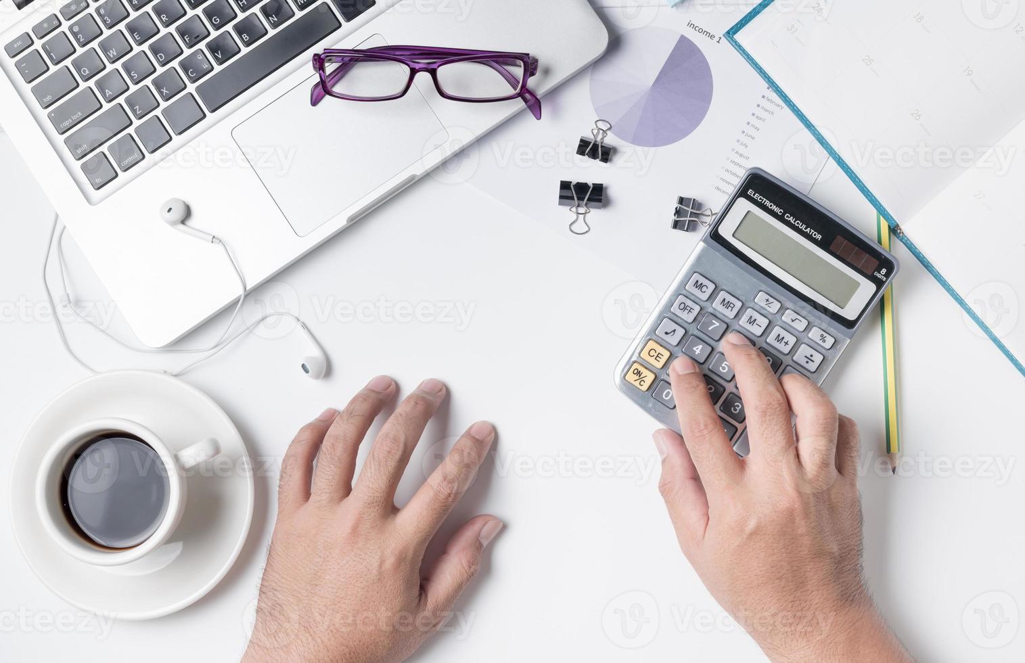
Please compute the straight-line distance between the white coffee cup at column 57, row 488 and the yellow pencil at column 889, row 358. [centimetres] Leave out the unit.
48.4
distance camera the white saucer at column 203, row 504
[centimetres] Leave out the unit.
51.9
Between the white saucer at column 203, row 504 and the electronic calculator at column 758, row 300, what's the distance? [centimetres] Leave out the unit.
34.7
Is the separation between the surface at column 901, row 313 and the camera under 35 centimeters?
no
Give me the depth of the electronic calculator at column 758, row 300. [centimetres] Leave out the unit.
52.1
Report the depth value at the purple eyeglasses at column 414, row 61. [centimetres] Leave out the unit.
50.7
